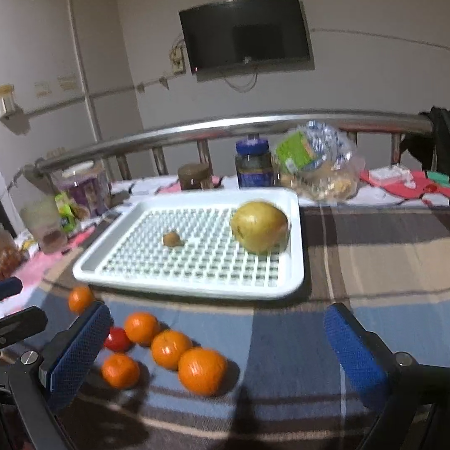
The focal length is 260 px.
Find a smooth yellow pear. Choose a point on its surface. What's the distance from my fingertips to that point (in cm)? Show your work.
Where the fingertips would meet: pixel (216, 300), depth ≈ 12.9 cm
Smooth yellow pear: pixel (259, 225), depth ≈ 30.2 cm
Ahead = object depth − fingertip depth = 30.2 − 12.9 = 17.3 cm
Right of the fingertips ≈ 5.2 cm
Down from the fingertips ≈ -4.2 cm
Total distance = √(ahead² + right² + down²) = √(17.3² + 5.2² + (-4.2)²) = 18.5 cm
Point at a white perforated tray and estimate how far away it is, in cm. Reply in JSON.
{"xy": [129, 257], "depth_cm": 39.1}
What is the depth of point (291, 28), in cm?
111.5
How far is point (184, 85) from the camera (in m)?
1.55
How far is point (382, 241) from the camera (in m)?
0.32
